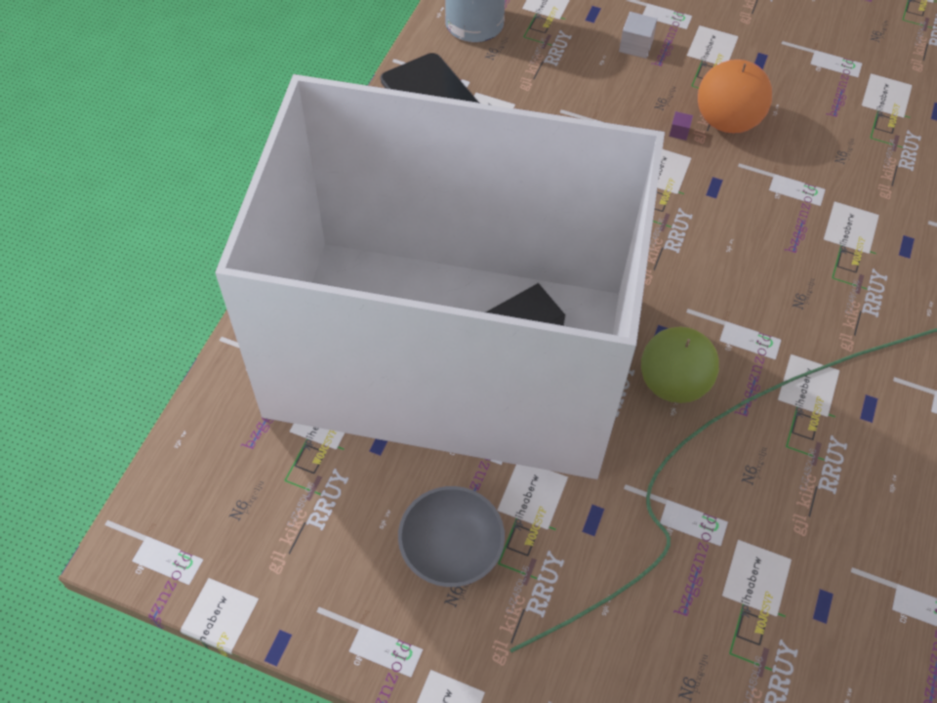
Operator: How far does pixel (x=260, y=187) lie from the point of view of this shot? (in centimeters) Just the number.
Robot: 80.5
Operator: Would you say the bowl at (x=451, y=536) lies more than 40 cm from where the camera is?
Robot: Yes
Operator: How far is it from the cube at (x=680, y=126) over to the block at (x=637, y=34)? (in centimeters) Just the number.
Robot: 12.8
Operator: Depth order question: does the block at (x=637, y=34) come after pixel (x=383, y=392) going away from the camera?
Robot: Yes
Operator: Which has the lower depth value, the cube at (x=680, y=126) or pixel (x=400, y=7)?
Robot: cube at (x=680, y=126)
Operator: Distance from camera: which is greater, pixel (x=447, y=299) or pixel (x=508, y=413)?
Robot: pixel (x=447, y=299)
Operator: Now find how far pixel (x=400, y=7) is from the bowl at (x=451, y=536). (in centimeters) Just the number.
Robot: 160.5
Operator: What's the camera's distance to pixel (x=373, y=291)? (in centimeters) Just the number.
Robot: 101.1
